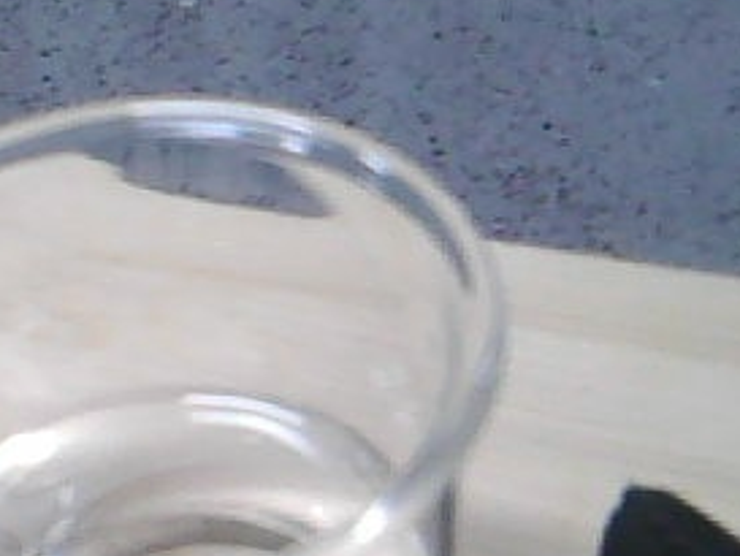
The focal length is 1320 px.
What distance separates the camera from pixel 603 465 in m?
0.156

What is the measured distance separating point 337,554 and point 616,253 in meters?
0.129

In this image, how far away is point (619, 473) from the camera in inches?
6.10

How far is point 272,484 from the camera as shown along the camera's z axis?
0.444 ft

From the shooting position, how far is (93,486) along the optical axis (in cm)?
12.5

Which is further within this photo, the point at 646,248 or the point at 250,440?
the point at 646,248

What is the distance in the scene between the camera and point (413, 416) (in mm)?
160

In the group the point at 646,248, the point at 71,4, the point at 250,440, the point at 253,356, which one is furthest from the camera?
the point at 71,4

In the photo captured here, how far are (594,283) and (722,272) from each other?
0.128 feet

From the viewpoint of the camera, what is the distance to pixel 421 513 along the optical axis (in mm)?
126

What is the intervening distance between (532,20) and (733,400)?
0.129 meters

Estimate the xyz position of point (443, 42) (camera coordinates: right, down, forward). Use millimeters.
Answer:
(14, -47, 268)

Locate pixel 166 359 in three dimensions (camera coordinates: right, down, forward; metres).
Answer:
(-0.024, 0.010, 0.157)

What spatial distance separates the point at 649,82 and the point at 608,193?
3.6cm

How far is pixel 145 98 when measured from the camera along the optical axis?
237 millimetres

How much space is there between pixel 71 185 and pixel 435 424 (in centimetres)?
5.3

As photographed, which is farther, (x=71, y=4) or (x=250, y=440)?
(x=71, y=4)

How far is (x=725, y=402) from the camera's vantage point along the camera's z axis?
0.537ft

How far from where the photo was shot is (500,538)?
148 millimetres

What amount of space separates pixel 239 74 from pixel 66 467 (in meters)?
0.148

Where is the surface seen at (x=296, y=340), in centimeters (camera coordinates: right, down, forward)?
(-0.9, 0.8, 17.1)

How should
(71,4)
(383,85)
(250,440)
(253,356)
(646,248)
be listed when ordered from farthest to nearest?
(71,4), (383,85), (646,248), (253,356), (250,440)
